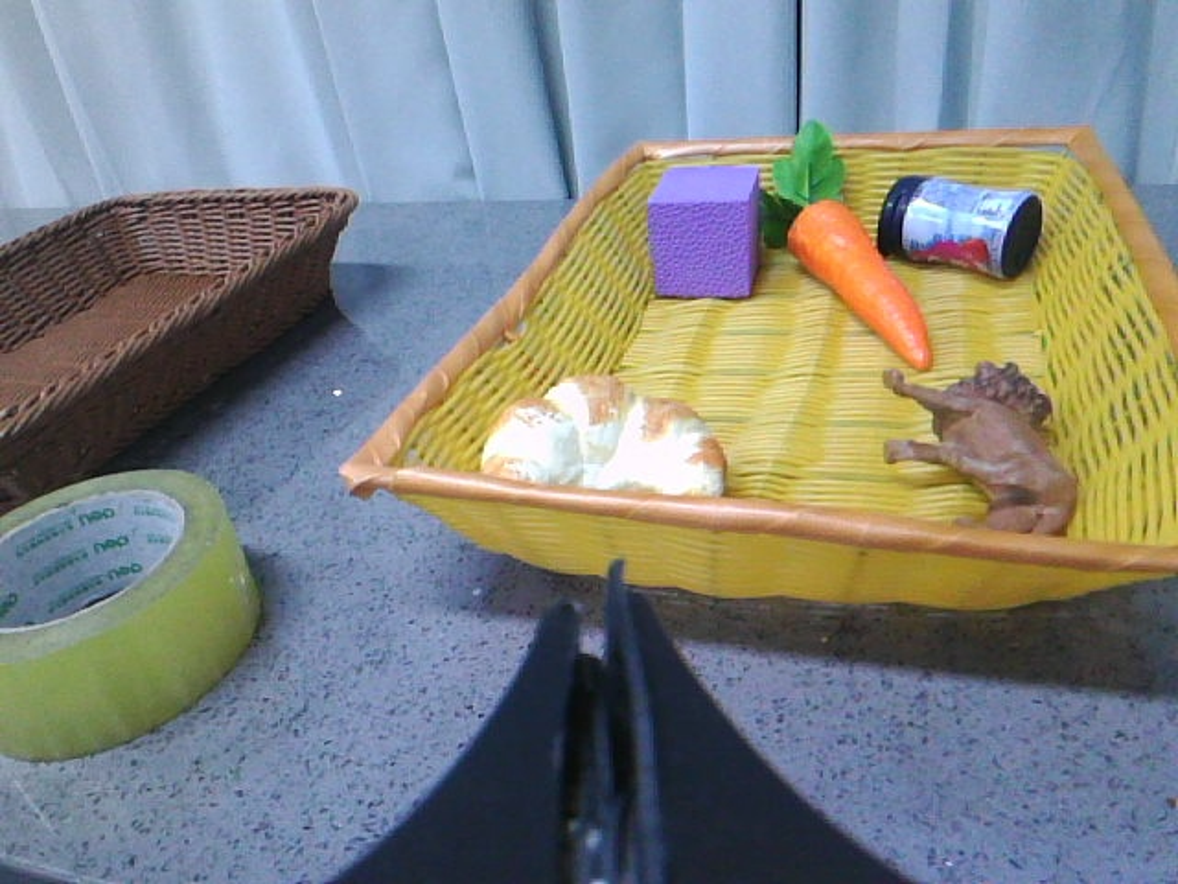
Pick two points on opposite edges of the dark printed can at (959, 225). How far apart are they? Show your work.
True size ~ 4.5 cm
Opposite edges: (954, 264), (966, 184)
Apparent size = sqrt((966 - 954)**2 + (264 - 184)**2) = 81 px
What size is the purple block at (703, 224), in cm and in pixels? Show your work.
True size ~ 7.9 cm
Opposite edges: (703, 166), (703, 295)
Apparent size = 295 - 166 = 129 px
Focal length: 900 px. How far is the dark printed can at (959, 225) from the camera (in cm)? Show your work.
Distance = focal length * true size / apparent size = 900 * 4.5 / 81 = 50.0 cm
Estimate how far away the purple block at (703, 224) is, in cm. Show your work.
Distance = focal length * true size / apparent size = 900 * 7.9 / 129 = 55.1 cm
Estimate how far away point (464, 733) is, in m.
0.309
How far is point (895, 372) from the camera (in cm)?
38.5
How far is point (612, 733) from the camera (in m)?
0.097
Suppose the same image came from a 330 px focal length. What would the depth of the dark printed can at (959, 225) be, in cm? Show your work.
Distance = focal length * true size / apparent size = 330 * 4.5 / 81 = 18.3 cm
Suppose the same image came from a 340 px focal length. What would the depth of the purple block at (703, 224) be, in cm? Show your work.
Distance = focal length * true size / apparent size = 340 * 7.9 / 129 = 20.8 cm
